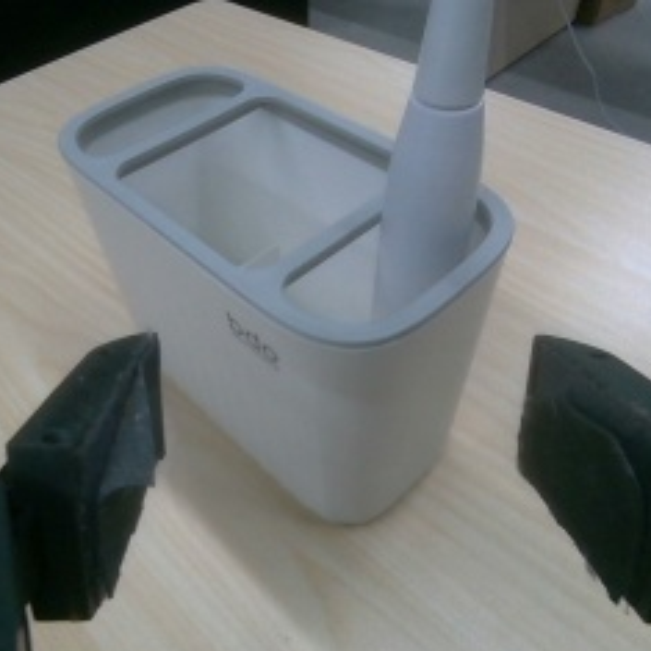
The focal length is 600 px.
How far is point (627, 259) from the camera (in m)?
0.306
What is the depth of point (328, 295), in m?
0.176
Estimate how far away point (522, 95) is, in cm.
154.4
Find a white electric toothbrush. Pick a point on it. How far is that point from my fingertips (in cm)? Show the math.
Where the fingertips would meet: pixel (334, 367), depth ~ 11.2 cm
White electric toothbrush: pixel (433, 178), depth ~ 14.1 cm
Forward = object depth - fingertip depth = 14.1 - 11.2 = 2.9 cm
Right of the fingertips ~ 2.5 cm
Down from the fingertips ~ -4.2 cm
Total distance = sqrt(forward**2 + right**2 + down**2) = sqrt(2.9**2 + 2.5**2 + (-4.2)**2) = 5.7 cm
